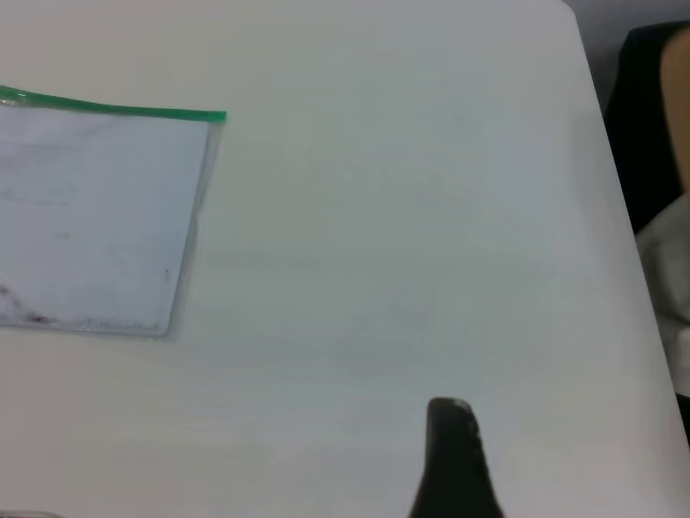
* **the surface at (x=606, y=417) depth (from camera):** 0.49 m
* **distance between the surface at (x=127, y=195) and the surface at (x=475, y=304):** 0.31 m
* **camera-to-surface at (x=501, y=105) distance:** 0.66 m
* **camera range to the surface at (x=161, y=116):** 0.62 m
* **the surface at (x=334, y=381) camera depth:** 0.49 m
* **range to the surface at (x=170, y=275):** 0.53 m
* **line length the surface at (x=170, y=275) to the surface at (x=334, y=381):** 0.16 m
